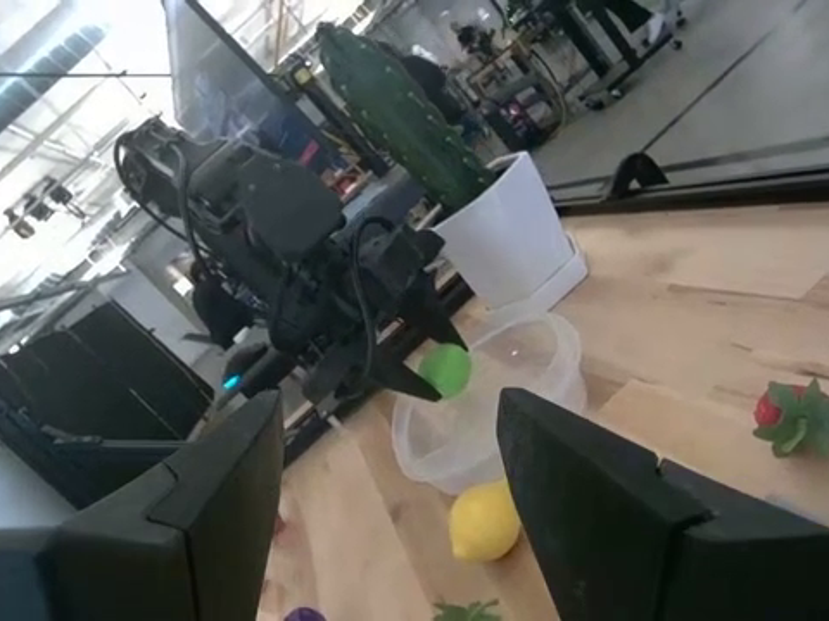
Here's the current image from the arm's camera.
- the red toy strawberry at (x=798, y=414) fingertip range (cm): 25.5
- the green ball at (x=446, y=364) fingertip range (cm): 37.4
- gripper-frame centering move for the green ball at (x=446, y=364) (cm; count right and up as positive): [7.8, -15.1]
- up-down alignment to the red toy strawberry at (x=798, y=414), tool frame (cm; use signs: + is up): -8.0
